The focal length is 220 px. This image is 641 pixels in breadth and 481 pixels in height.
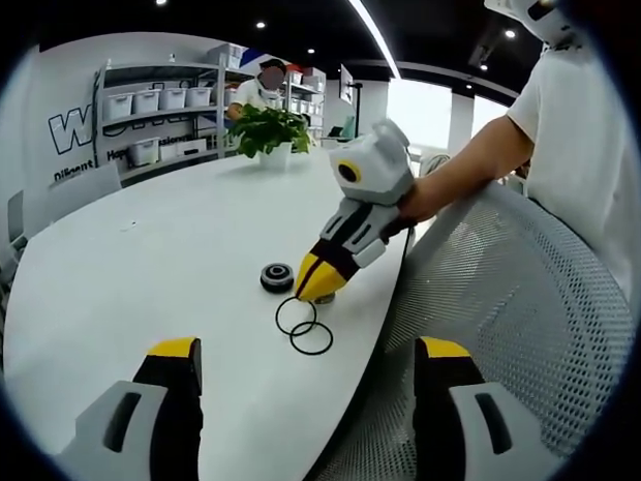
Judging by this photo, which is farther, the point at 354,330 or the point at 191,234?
the point at 191,234

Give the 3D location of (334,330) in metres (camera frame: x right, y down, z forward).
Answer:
(0.015, 0.098, 0.225)

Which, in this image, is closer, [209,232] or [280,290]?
[280,290]

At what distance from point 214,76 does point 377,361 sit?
3.247 meters

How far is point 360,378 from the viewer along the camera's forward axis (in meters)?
0.174

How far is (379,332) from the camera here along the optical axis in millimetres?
224

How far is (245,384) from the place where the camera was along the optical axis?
15.8cm

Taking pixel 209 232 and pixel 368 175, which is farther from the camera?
pixel 209 232

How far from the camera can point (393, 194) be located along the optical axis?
19.9 cm

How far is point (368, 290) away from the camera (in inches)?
11.30

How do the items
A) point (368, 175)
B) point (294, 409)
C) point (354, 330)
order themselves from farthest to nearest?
point (354, 330)
point (368, 175)
point (294, 409)

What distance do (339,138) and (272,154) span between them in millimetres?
1411

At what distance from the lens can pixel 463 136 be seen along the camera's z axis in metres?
4.148

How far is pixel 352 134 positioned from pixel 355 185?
2.114 m

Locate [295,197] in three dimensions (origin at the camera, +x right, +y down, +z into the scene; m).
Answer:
(-0.071, -0.121, 0.601)

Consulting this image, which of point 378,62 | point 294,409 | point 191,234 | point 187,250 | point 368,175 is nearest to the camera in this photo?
point 294,409

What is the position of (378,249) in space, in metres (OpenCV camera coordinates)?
(0.056, 0.009, 0.206)

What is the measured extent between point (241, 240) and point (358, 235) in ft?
0.792

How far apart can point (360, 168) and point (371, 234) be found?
65mm

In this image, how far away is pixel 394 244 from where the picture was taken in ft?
1.315

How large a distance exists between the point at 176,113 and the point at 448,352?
253.1cm

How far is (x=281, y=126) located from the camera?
30.90 inches

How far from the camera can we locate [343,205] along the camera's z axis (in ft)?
0.861
